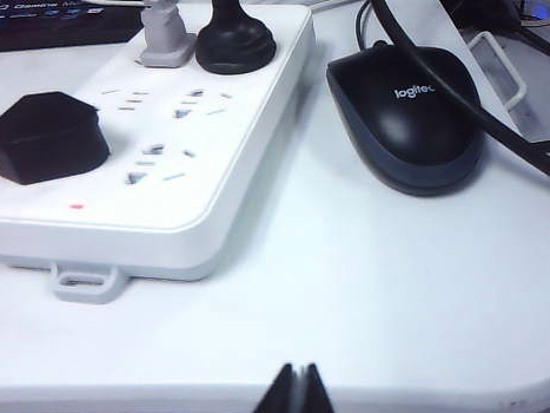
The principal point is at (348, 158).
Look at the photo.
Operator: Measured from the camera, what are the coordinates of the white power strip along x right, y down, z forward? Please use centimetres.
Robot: (-7.4, 0.1, 19.5)
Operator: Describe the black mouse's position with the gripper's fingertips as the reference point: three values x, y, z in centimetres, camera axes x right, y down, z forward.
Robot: (3.3, -5.5, 11.8)
